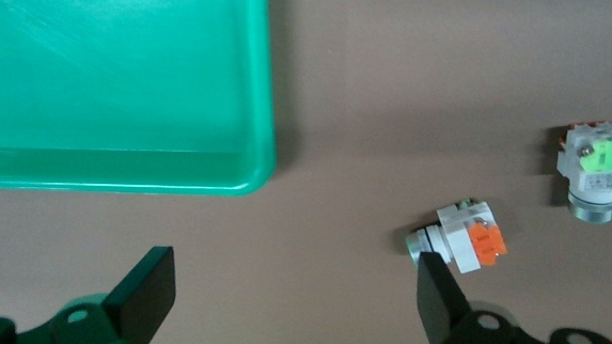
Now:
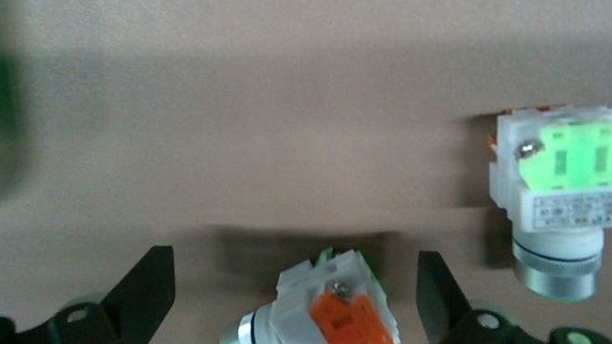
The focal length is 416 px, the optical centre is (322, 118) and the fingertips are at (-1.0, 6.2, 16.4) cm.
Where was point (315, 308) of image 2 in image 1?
[470, 231]
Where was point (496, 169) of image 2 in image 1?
[563, 156]
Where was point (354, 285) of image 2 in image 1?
[490, 221]
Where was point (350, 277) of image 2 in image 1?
[488, 217]
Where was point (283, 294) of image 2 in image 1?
[446, 221]
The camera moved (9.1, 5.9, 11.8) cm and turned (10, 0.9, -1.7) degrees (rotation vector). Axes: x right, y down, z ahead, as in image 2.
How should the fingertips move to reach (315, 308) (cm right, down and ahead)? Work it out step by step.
Same point in image 1: (470, 231)
Lens distortion: small
Without the rotation = (470, 231) rotated by (-10, -0.9, 1.7) degrees = (468, 317)
Shift in x = 468 - 315 = 153 px
Pixels from centre = 468 - 322 = 146 px
Depth = (focal length × move right - pixels from centre × move ahead) / shift = (416 × 9.1 - 146 × 11.8) / 153 = (3785.6 - 1722.8) / 153 = 2062.8 / 153 = 13.5 cm
Right of the camera = (x - centre x) × depth / focal length = (315 - 322) × 13.5 / 416 = -0.2 cm
Down from the camera = (y - centre y) × depth / focal length = (308 - 118) × 13.5 / 416 = 6.2 cm
From the fingertips = (right, down, depth) - fingertips = (-0.2, 6.2, 13.5) - (-1.0, 6.2, 16.4) = (0.8, 0.0, -2.9) cm
Would the fingertips close on that exact spot? maybe
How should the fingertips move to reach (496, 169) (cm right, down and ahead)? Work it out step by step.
Same point in image 1: (563, 156)
Lens distortion: small
Without the rotation = (563, 156) rotated by (-10, -0.9, 1.7) degrees = (560, 238)
Shift in y = 238 - 169 = 69 px
Pixels from centre = 238 - 118 = 120 px
Depth = (focal length × move down - pixels from centre × move ahead) / shift = (416 × 5.9 - 120 × 11.8) / 69 = (2454.4 - 1416) / 69 = 1038.4 / 69 = 15.0 cm
Right of the camera = (x - centre x) × depth / focal length = (496 - 322) × 15.0 / 416 = 6.3 cm
Down from the camera = (y - centre y) × depth / focal length = (169 - 118) × 15.0 / 416 = 1.8 cm
From the fingertips = (right, down, depth) - fingertips = (6.3, 1.8, 15.0) - (-1.0, 6.2, 16.4) = (7.3, -4.4, -1.4) cm
Would the fingertips close on that exact spot? no
